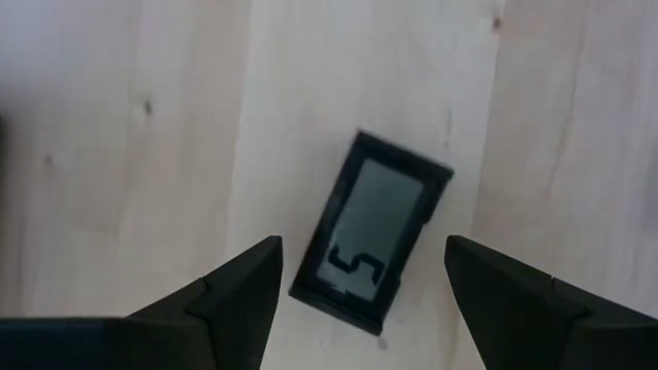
Q: how much distance between gripper fingers and the small black timer @ (370, 231)
A: 0.6 cm
